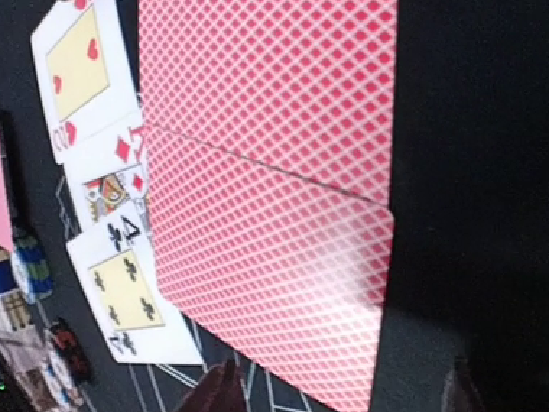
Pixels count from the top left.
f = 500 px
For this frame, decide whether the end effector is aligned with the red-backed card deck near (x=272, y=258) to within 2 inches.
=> Yes.
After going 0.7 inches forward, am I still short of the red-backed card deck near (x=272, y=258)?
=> Yes.
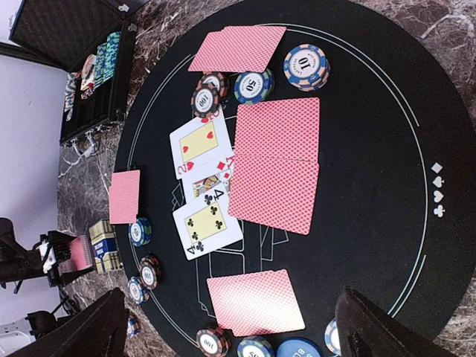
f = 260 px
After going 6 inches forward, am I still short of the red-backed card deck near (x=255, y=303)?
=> No.
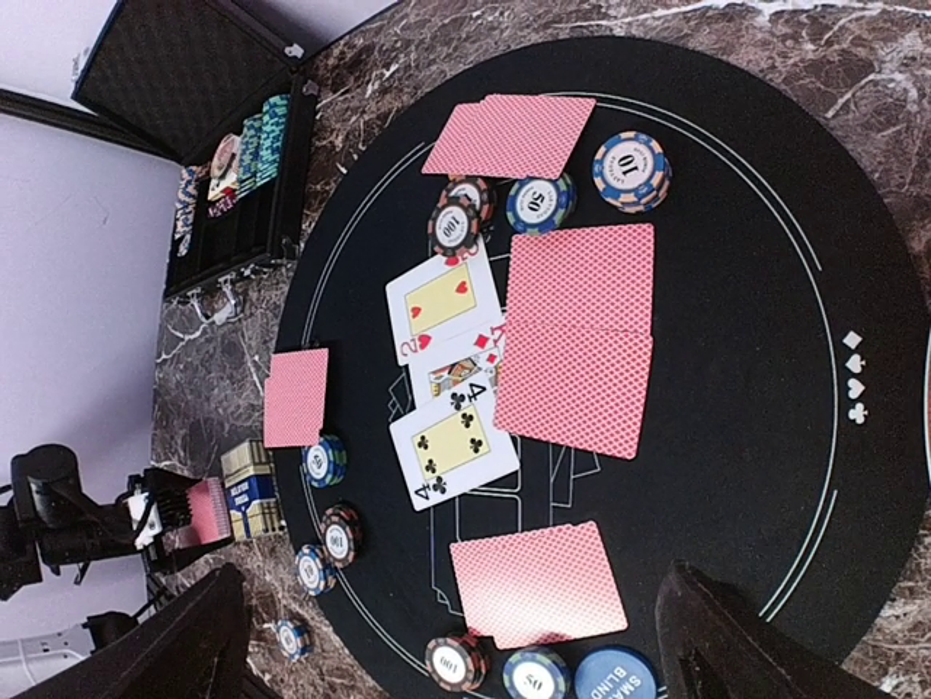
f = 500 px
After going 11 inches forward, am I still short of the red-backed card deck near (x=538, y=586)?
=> No.
